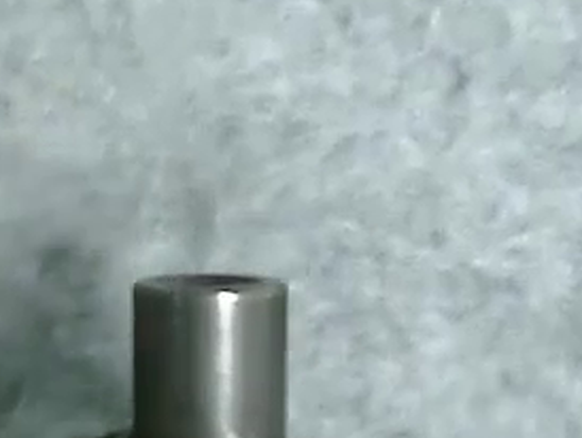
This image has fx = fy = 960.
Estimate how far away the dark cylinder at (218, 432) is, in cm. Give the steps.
Real size ≈ 1.8 cm
Opposite edges: (132, 432), (283, 432)
Size in pixels = 283 - 132 = 151 px
Distance = focal length × real size / size in pixels = 960 × 1.8 / 151 = 11.4 cm
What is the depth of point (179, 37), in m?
0.201
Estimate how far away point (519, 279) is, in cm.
18.8
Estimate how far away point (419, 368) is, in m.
0.179
